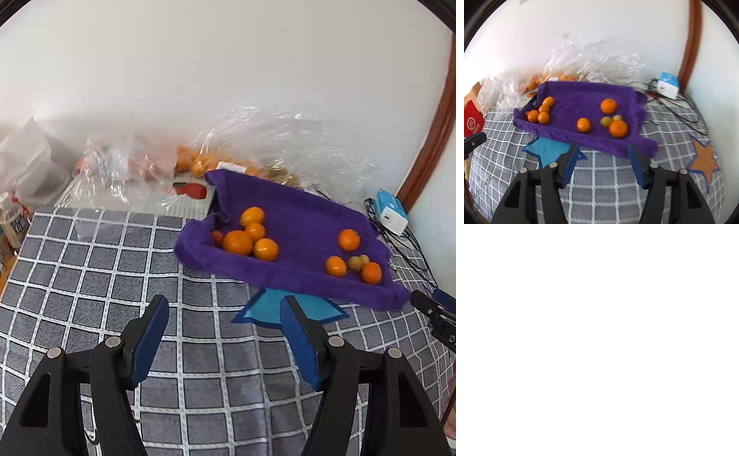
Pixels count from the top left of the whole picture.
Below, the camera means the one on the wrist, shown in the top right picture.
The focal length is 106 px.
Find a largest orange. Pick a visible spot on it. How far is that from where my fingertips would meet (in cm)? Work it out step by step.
Where the fingertips would meet: at (604, 146), depth ≈ 12.9 cm
Largest orange: at (618, 128), depth ≈ 22.5 cm
Forward = object depth - fingertip depth = 22.5 - 12.9 = 9.6 cm
Right of the fingertips ≈ 3.0 cm
Down from the fingertips ≈ -1.3 cm
Total distance = √(forward² + right² + down²) = √(9.6² + 3.0² + (-1.3)²) = 10.1 cm
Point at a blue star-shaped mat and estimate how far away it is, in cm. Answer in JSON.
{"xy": [548, 150], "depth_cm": 21.7}
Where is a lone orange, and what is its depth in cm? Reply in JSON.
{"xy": [608, 105], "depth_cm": 27.2}
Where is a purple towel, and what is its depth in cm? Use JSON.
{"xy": [584, 96], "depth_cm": 34.3}
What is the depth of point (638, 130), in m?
0.223
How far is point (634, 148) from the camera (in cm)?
9.8
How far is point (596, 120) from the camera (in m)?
0.273
